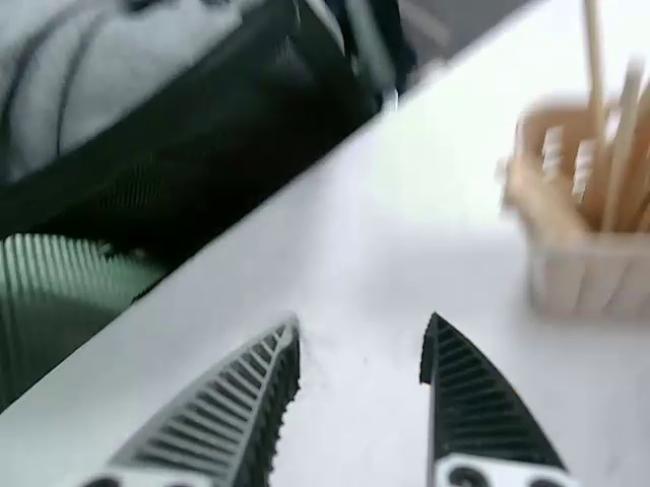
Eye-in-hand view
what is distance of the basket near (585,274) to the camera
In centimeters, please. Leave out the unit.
22.0
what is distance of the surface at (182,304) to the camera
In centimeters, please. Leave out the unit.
45.7
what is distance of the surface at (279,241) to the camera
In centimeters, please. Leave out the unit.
43.9
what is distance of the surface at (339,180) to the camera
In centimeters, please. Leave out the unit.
43.9
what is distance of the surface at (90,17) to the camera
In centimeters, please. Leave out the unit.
37.3
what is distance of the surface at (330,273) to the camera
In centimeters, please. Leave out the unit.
40.3
